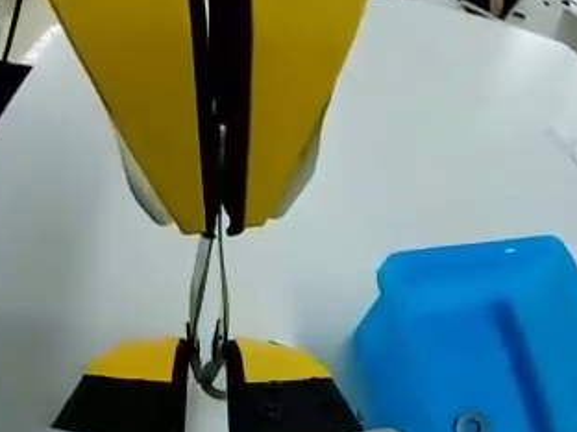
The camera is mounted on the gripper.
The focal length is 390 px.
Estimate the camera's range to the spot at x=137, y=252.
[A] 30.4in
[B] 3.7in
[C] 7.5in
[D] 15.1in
C
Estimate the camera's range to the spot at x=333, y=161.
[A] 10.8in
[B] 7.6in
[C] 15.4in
A
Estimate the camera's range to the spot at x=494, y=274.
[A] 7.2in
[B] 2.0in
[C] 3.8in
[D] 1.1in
A
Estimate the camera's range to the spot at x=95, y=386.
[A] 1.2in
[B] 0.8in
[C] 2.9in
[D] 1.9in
C
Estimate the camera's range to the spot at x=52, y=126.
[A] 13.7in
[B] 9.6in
B
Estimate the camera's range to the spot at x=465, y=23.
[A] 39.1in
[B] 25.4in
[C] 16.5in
B
